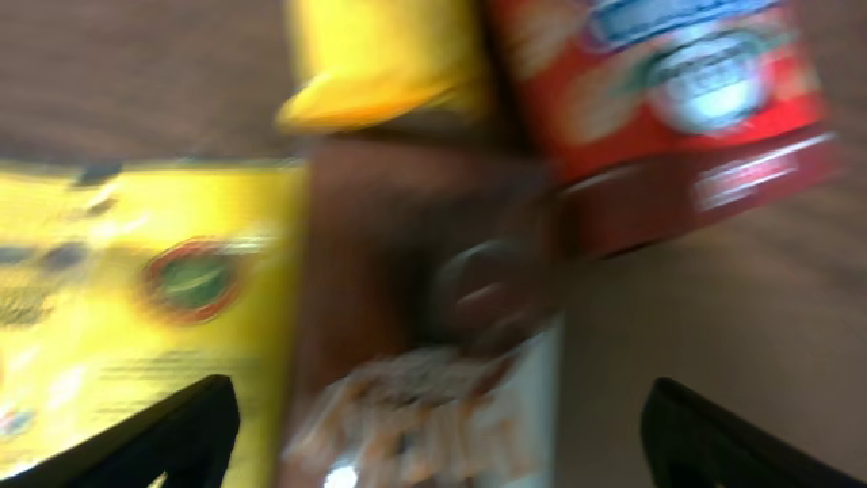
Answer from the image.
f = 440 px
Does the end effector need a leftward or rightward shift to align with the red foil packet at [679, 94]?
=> Right.
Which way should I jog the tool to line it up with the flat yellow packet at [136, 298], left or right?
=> Left.
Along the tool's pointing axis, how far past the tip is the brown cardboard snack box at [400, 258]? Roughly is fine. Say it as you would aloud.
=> Four centimetres.
